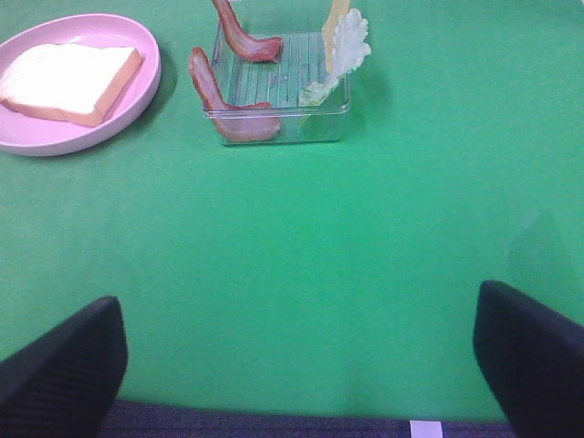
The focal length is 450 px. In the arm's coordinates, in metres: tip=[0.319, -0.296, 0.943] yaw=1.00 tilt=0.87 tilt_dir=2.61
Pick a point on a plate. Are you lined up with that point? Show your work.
Plate: at (25, 136)
Going straight down, the gripper lands at: (296, 403)
Offset right in the picture ≈ -0.271 m
Offset up in the picture ≈ 0.249 m
Picture right, in the arm's axes = (cos(yaw), sin(yaw)) = (cos(1.00), sin(1.00)) = (0.540, 0.841)
Picture up, in the arm's axes = (-sin(yaw), cos(yaw)) = (-0.841, 0.540)
Move = offset right * picture right + offset up * picture up = -0.271 * (0.540, 0.841) + 0.249 * (-0.841, 0.540) = (-0.356, -0.093) m
Target = tip + move = (0.319, -0.296) + (-0.356, -0.093) = (-0.037, -0.389) m
Length of the move = sqrt((-0.356)^2 + (-0.093)^2) = 0.368 m
Lined up (within 0.02 m)? 0.368 >= 0.02, so no
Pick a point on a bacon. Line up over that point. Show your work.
Bacon: at (252, 49)
Going straight down, the gripper lands at: (296, 403)
Offset right in the picture ≈ -0.047 m
Offset up in the picture ≈ 0.364 m
Picture right, in the arm's axes = (cos(yaw), sin(yaw)) = (cos(1.00), sin(1.00)) = (0.540, 0.841)
Picture up, in the arm's axes = (-sin(yaw), cos(yaw)) = (-0.841, 0.540)
Move = offset right * picture right + offset up * picture up = -0.047 * (0.540, 0.841) + 0.364 * (-0.841, 0.540) = (-0.332, 0.157) m
Target = tip + move = (0.319, -0.296) + (-0.332, 0.157) = (-0.013, -0.139) m
Length of the move = sqrt((-0.332)^2 + 0.157^2) = 0.367 m
Lined up to begin with (within 0.02 m)? 0.367 >= 0.02, so no
